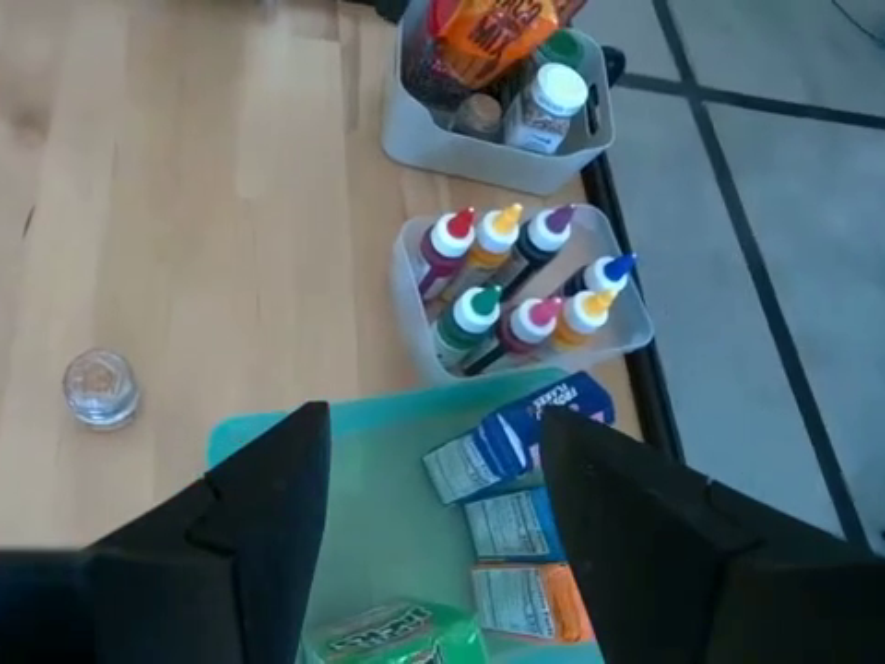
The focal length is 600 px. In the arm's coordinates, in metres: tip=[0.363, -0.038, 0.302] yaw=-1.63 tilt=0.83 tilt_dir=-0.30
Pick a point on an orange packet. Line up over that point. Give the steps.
Orange packet: pixel (530, 605)
Where the gripper would land: (279, 558)
Gap right in the image ~ 0.133 m
Gap up in the image ~ -0.028 m
Image right, in the arm's axes = (cos(yaw), sin(yaw)) = (cos(-1.63), sin(-1.63)) = (-0.059, -0.998)
Image up, in the arm's axes = (-sin(yaw), cos(yaw)) = (0.998, -0.059)
Move = gap right * image right + gap up * image up = 0.133 * (-0.059, -0.998) + (-0.028) * (0.998, -0.059) = (-0.036, -0.131) m
Goal = tip + move = (0.363, -0.038) + (-0.036, -0.131) = (0.327, -0.169) m
Distance to move = sqrt((-0.036)**2 + (-0.131)**2) = 0.136 m
Lined up before the move (within 0.02 m)? 0.136 >= 0.02, so no
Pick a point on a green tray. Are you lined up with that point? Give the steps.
Green tray: pixel (395, 554)
Where the gripper would land: (279, 558)
Gap right in the image ~ 0.078 m
Gap up in the image ~ 0.005 m
Image right, in the arm's axes = (cos(yaw), sin(yaw)) = (cos(-1.63), sin(-1.63)) = (-0.059, -0.998)
Image up, in the arm's axes = (-sin(yaw), cos(yaw)) = (0.998, -0.059)
Move = gap right * image right + gap up * image up = 0.078 * (-0.059, -0.998) + 0.005 * (0.998, -0.059) = (0.000, -0.078) m
Goal = tip + move = (0.363, -0.038) + (0.000, -0.078) = (0.363, -0.116) m
Distance to move = sqrt(0.000**2 + (-0.078)**2) = 0.078 m
Lined up (within 0.02 m)? 0.078 >= 0.02, so no
